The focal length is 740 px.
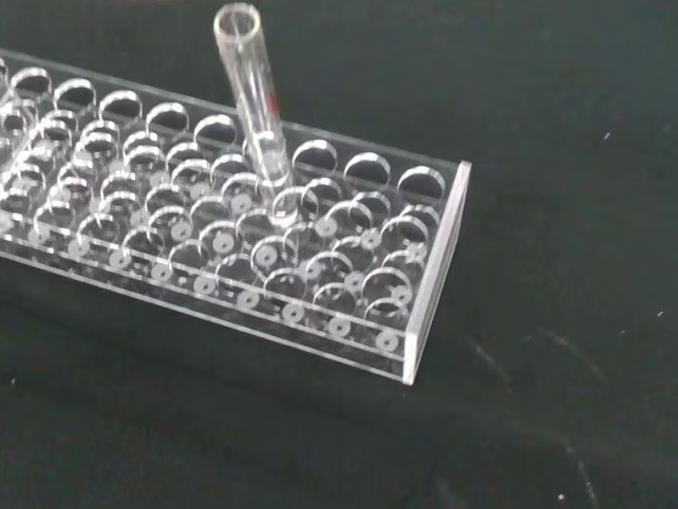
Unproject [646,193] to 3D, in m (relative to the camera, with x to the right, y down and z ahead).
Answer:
(0.156, -0.031, 0.382)

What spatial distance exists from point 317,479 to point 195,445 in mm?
58

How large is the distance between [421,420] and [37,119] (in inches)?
9.30

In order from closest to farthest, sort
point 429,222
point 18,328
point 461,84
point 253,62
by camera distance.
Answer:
point 253,62 < point 429,222 < point 18,328 < point 461,84

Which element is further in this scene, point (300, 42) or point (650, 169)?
point (300, 42)

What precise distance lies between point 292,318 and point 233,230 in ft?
0.170

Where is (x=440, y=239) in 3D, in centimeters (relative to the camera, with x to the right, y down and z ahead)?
(4.1, -0.6, 29.9)

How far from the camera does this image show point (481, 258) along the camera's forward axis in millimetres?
371

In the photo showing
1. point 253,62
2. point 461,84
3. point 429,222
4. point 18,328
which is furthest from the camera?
point 461,84

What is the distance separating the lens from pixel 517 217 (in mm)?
380

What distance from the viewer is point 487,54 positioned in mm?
426

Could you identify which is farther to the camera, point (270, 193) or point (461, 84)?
point (461, 84)

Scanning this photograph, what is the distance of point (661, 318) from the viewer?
353 mm

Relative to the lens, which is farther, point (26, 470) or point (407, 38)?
point (407, 38)

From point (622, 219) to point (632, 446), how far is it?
11.2cm

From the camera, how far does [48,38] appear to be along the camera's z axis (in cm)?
45.0

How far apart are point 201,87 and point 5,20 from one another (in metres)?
0.139

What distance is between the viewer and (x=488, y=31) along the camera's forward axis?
0.433 meters

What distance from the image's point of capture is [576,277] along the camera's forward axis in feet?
1.196

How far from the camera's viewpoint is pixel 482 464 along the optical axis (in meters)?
0.329

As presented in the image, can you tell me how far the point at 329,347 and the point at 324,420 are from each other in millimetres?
34

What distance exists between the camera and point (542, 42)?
16.81 inches

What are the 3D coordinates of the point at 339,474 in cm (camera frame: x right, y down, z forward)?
(0.0, 9.7, 33.1)
